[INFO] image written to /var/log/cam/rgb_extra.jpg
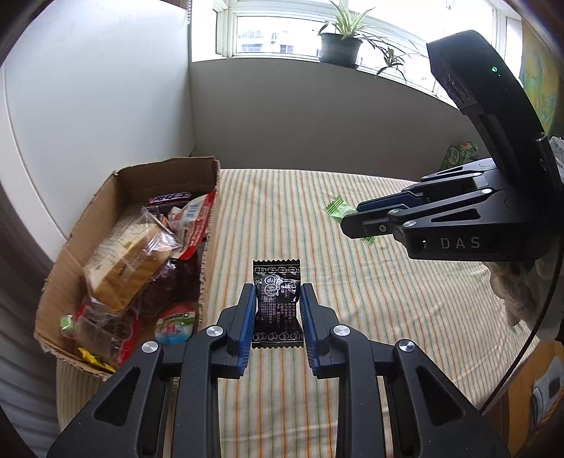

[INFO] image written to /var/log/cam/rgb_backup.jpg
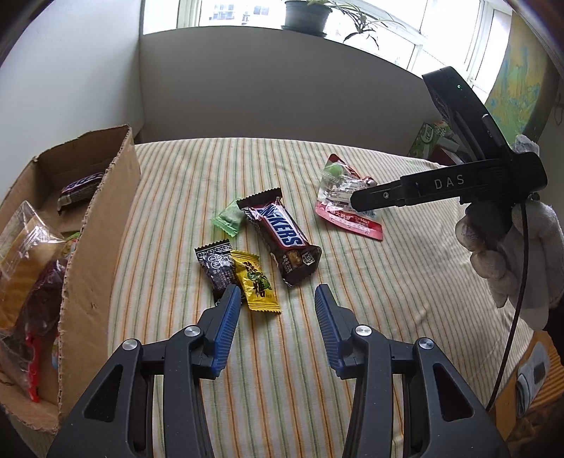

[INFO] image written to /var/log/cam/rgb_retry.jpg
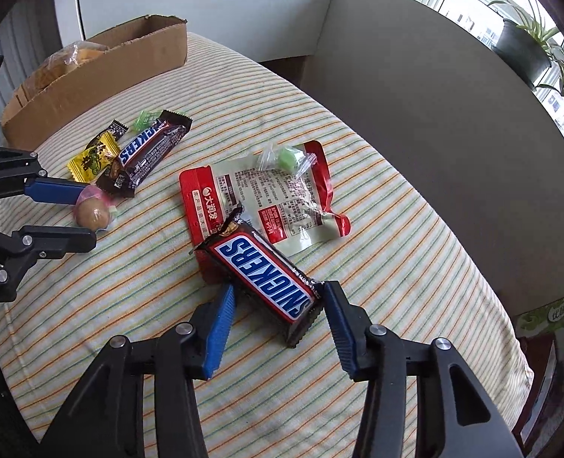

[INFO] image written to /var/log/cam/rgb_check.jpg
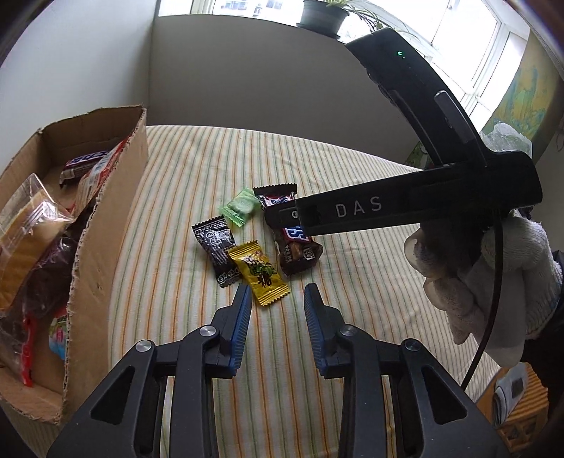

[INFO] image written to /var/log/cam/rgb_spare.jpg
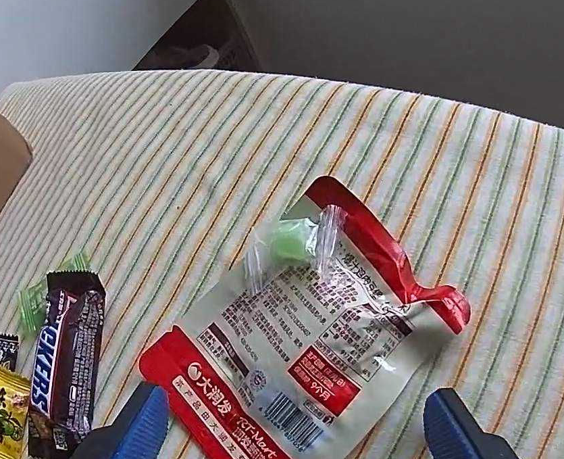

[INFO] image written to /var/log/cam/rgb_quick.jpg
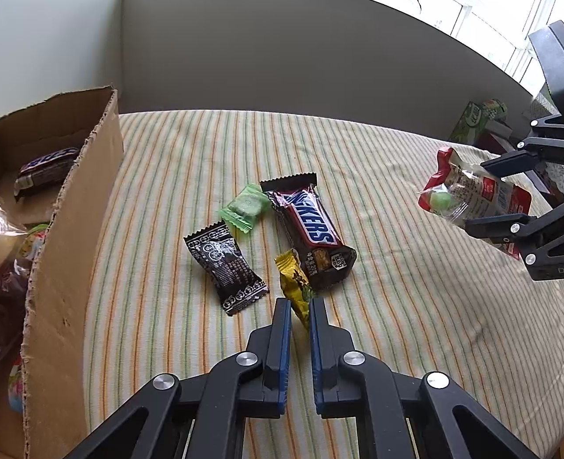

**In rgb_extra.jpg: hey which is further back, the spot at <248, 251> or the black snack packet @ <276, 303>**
the spot at <248, 251>

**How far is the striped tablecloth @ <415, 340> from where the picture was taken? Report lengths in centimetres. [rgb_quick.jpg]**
approximately 14.0 cm

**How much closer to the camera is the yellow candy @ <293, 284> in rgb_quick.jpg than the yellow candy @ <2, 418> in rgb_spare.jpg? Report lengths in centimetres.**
2.0 cm

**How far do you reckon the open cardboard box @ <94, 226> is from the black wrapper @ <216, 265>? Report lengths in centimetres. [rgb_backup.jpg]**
approximately 8.9 cm

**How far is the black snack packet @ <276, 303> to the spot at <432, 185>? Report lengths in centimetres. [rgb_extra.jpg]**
approximately 13.1 cm

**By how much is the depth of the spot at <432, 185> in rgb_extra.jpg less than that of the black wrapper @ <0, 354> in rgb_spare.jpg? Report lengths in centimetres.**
4.5 cm

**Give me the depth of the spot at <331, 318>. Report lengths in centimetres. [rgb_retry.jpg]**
approximately 9.7 cm

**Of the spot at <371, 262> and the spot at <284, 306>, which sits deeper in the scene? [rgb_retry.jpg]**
the spot at <371, 262>

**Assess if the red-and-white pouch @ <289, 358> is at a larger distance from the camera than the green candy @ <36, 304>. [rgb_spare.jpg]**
no

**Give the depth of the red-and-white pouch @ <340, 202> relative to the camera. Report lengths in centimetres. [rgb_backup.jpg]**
approximately 21.4 cm

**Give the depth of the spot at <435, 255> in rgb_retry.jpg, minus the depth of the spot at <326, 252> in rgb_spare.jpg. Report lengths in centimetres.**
2.5 cm

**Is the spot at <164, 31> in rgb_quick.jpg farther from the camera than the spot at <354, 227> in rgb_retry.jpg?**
yes

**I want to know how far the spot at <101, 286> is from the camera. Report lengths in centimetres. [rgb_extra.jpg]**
approximately 11.6 cm

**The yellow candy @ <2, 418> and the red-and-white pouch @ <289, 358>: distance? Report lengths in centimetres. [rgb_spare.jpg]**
approximately 13.7 cm

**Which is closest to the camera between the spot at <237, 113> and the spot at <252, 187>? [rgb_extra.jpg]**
the spot at <252, 187>

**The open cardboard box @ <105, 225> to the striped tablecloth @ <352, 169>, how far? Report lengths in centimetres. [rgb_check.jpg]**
approximately 29.1 cm

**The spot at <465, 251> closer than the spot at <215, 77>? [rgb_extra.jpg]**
yes

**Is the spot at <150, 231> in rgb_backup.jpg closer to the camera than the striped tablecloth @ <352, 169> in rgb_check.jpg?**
yes

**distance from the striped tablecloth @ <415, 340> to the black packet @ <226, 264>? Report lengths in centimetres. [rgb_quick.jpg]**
approximately 12.0 cm

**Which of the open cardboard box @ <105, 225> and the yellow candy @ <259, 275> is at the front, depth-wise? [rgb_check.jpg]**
the open cardboard box

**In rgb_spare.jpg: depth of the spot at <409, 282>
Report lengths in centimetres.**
approximately 12.8 cm

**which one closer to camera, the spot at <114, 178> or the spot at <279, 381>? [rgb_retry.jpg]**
the spot at <279, 381>

